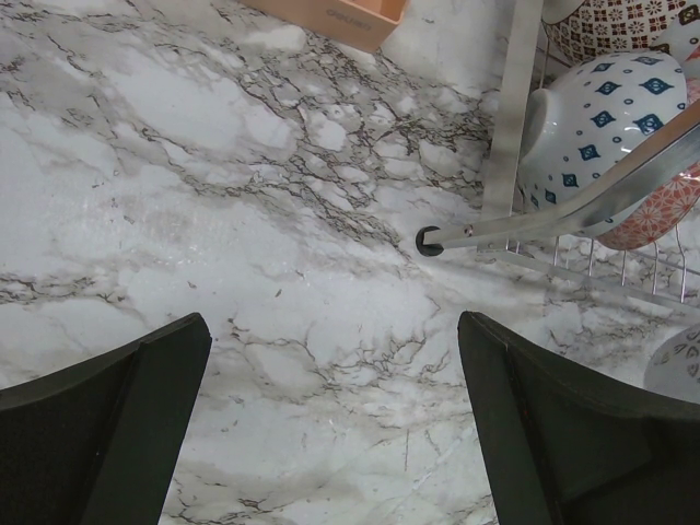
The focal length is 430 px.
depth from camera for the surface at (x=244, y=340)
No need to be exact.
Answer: It's 28 centimetres away.
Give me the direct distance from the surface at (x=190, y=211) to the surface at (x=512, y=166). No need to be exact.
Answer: About 21 centimetres.
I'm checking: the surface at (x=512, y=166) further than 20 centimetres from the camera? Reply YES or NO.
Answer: YES
